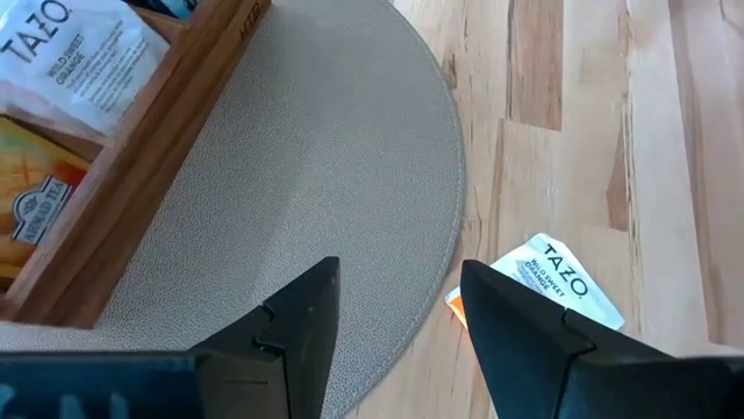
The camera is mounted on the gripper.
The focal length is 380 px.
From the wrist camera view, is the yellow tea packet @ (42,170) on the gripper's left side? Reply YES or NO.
YES
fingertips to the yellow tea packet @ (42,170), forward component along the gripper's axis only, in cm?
7.4
